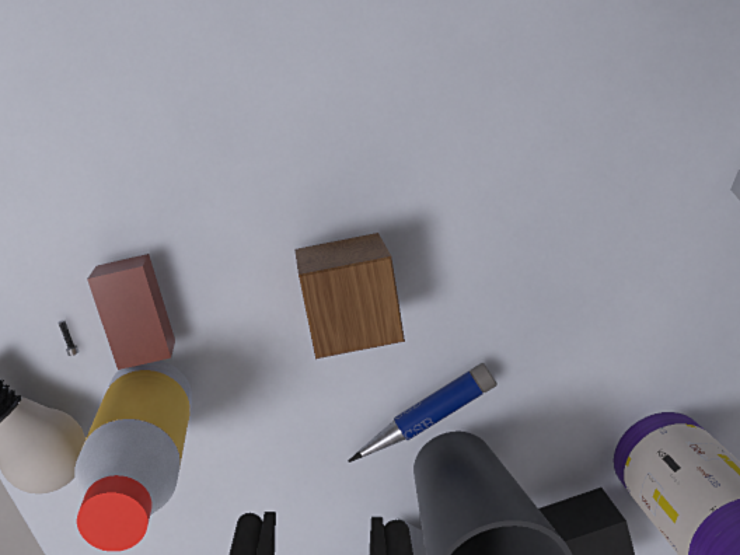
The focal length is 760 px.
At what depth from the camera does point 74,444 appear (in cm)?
39.4

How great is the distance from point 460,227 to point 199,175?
5.64 inches

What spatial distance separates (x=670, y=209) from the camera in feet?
1.415

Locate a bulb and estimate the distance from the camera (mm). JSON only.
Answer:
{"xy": [23, 433], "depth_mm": 381}

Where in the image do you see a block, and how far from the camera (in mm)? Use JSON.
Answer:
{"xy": [349, 295], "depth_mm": 372}

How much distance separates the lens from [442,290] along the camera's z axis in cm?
42.8

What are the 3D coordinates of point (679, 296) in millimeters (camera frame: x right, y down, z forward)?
(177, 11, 449)

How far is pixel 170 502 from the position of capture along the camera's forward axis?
448 mm

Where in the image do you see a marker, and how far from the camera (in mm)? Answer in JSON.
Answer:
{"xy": [432, 409], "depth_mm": 435}

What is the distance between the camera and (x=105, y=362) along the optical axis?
41.4cm

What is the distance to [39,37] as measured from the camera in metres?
0.358

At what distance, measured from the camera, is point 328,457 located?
1.484ft

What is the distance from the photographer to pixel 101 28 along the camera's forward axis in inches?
14.19

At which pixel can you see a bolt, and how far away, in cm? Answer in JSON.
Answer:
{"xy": [67, 338], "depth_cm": 40.2}

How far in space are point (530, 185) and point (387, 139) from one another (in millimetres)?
83

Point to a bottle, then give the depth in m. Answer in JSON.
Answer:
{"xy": [132, 454], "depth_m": 0.334}

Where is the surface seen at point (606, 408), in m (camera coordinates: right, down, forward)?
(0.142, 0.079, 0.467)
